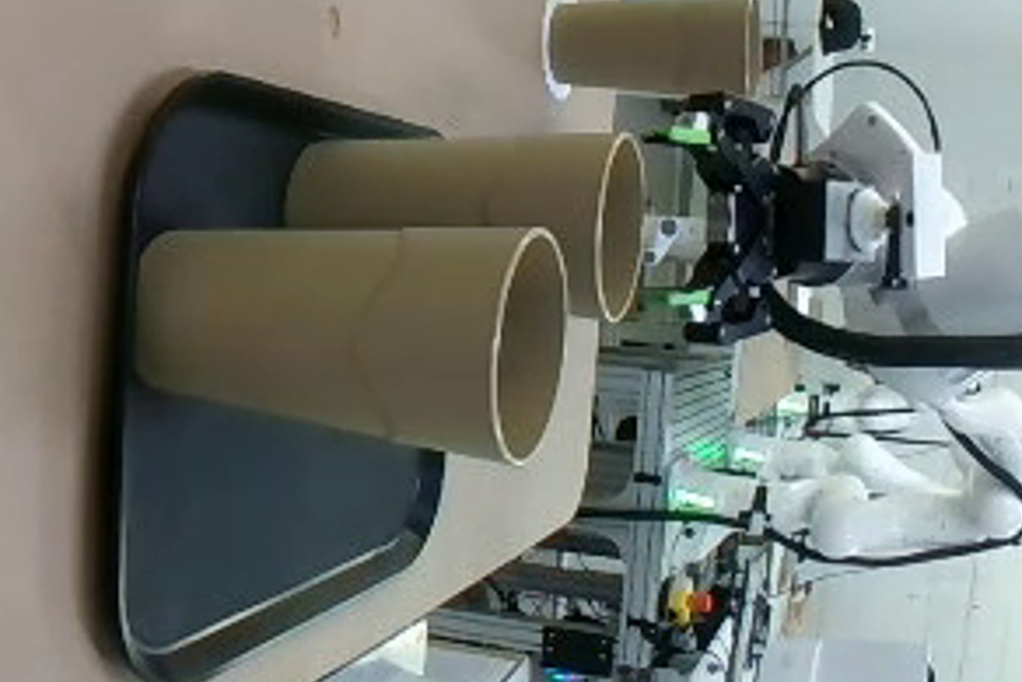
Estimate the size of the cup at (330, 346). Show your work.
Physical span ~ 16.8 cm
Opposite edges: (134, 346), (561, 346)
Apparent span = 561 - 134 = 427 px
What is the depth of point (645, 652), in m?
2.514
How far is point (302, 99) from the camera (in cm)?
57.8
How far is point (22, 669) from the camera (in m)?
0.440
